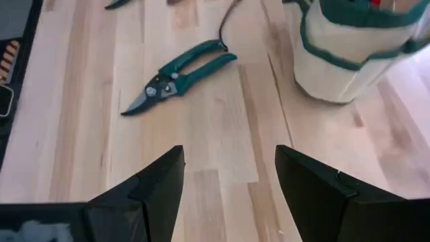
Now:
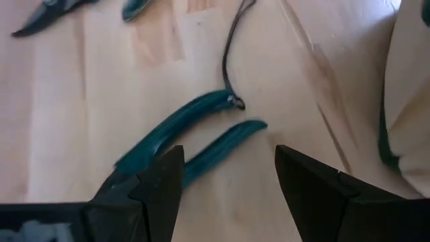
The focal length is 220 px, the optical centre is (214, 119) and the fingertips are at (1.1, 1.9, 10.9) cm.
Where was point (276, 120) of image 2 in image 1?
[243, 58]
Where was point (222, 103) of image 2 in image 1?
[215, 46]
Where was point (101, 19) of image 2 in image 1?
[155, 2]
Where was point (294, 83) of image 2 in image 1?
[256, 41]
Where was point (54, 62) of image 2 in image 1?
[127, 23]
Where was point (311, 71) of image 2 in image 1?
[267, 36]
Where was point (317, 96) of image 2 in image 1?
[267, 49]
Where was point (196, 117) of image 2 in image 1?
[201, 52]
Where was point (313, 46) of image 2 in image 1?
[271, 23]
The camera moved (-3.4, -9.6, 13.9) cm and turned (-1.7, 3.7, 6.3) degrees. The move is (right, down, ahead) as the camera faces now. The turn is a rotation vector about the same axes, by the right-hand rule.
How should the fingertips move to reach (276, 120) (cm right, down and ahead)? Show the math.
Match in image 1: (243, 58)
Lens distortion: small
With the camera's turn undone = (243, 58) rotated by (1.7, -3.7, -6.3) degrees = (222, 49)
Disparity in y = 49 - 120 = -71 px
Pixels from centre = 49 - 119 = -70 px
Depth = (focal length · move down - pixels from centre · move ahead) / disparity = (220 · (-9.6) - (-70) · 13.9) / (-71) = (-2112 - (-973)) / (-71) = -1139 / (-71) = 16.0 cm
Right of the camera = (x - centre x) · depth / focal length = (276 - 214) · 16.0 / 220 = 4.5 cm
Down from the camera = (y - centre y) · depth / focal length = (120 - 119) · 16.0 / 220 = 0.1 cm
Offset = (right, down, depth) - fingertips = (4.5, 0.1, 16.0) - (1.1, 1.9, 10.9) = (3.4, -1.8, 5.1) cm
Between the fingers? no
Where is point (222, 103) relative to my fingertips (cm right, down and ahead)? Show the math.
Match in image 1: (215, 46)
Lens distortion: small
With the camera's turn undone = (215, 46) rotated by (1.7, -3.7, -6.3) degrees = (192, 40)
Disparity in y = 40 - 103 = -63 px
Pixels from centre = 40 - 119 = -79 px
Depth = (focal length · move down - pixels from centre · move ahead) / disparity = (220 · (-9.6) - (-79) · 13.9) / (-63) = (-2112 - (-1098.1)) / (-63) = -1013.9 / (-63) = 16.1 cm
Right of the camera = (x - centre x) · depth / focal length = (222 - 214) · 16.1 / 220 = 0.6 cm
Down from the camera = (y - centre y) · depth / focal length = (103 - 119) · 16.1 / 220 = -1.2 cm
Offset = (right, down, depth) - fingertips = (0.6, -1.2, 16.1) - (1.1, 1.9, 10.9) = (-0.5, -3.1, 5.2) cm
Between the fingers? no
